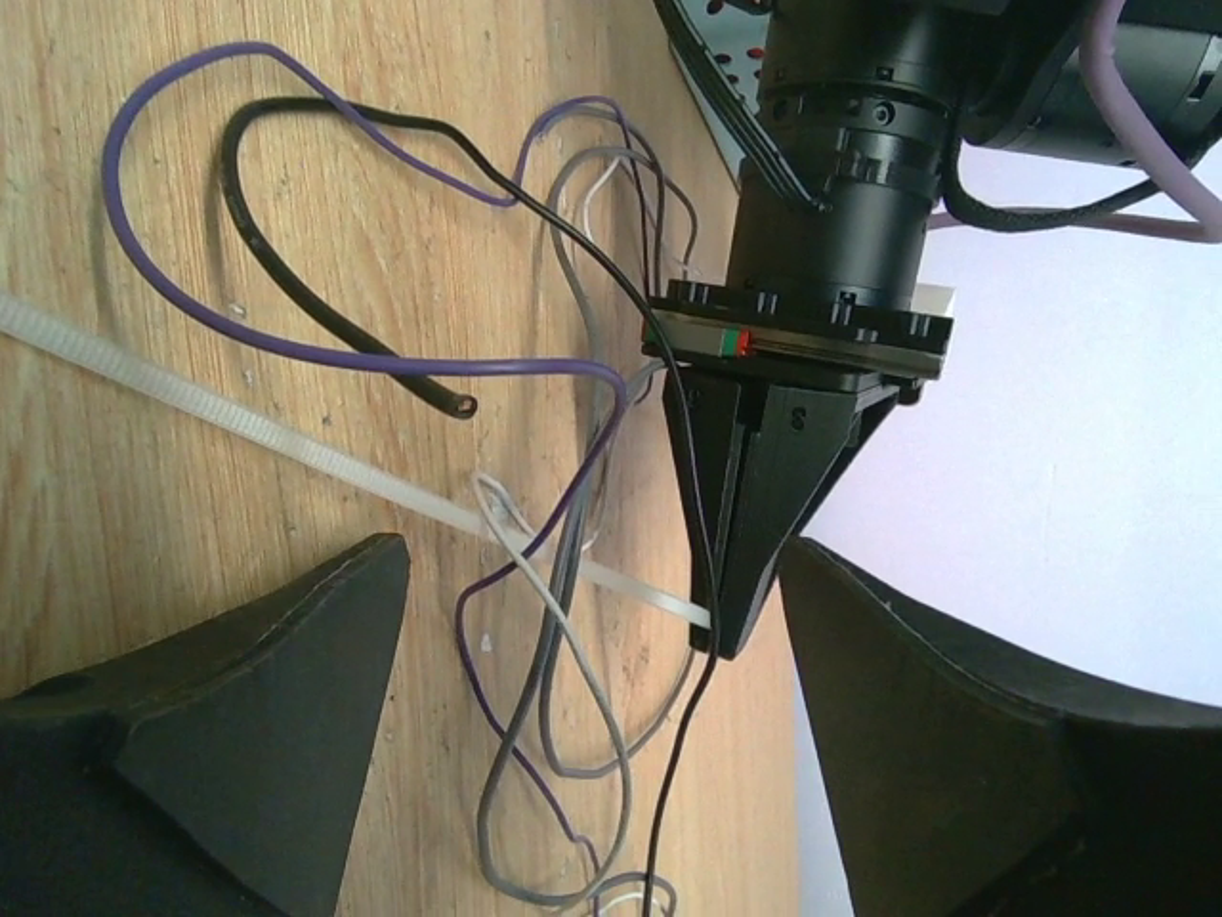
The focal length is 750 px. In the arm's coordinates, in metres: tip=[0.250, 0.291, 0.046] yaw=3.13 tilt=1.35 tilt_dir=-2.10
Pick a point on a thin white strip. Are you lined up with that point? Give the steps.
Thin white strip: at (23, 319)
Spot straight below the gripper: (409, 555)
Error right in the image ≈ -0.082 m
Error up in the image ≈ 0.029 m
Image right, in the arm's axes = (cos(yaw), sin(yaw)) = (cos(3.13), sin(3.13)) = (-1.000, 0.012)
Image up, in the arm's axes = (-sin(yaw), cos(yaw)) = (-0.012, -1.000)
Move = error right × image right + error up × image up = -0.082 × (-1.000, 0.012) + 0.029 × (-0.012, -1.000) = (0.082, -0.030) m
Goal = tip + move = (0.250, 0.291) + (0.082, -0.030) = (0.332, 0.261) m
Length of the move = √(0.082² + (-0.030)²) = 0.087 m
Lined up (within 0.02 m)? 0.087 ≥ 0.02, so no
